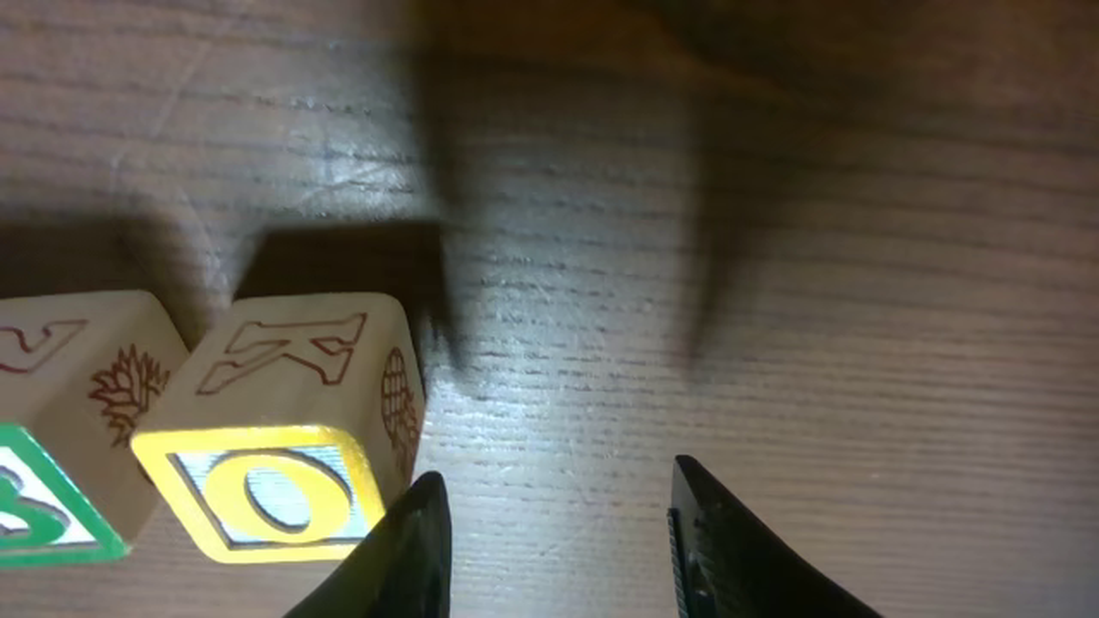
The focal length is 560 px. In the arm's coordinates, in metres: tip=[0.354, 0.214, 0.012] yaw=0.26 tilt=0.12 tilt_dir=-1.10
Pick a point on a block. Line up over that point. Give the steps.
Block: pixel (277, 447)
Spot straight below the gripper: (540, 423)
Gap right in the image ≈ -0.035 m
Gap up in the image ≈ 0.026 m (measured in the arm's xy plane; from this camera angle, the point appears below the landing spot)
Image right, in the arm's axes = (cos(yaw), sin(yaw)) = (cos(0.26), sin(0.26)) = (0.966, 0.257)
Image up, in the arm's axes = (-sin(yaw), cos(yaw)) = (-0.257, 0.966)
Move = gap right × image right + gap up × image up = -0.035 × (0.966, 0.257) + 0.026 × (-0.257, 0.966) = (-0.040, 0.016) m
New position = tip + move = (0.354, 0.214) + (-0.040, 0.016) = (0.314, 0.230) m
Length of the move = √((-0.040)² + 0.016²) = 0.043 m
Lined up to begin with (within 0.02 m)? 0.043 ≥ 0.02, so no
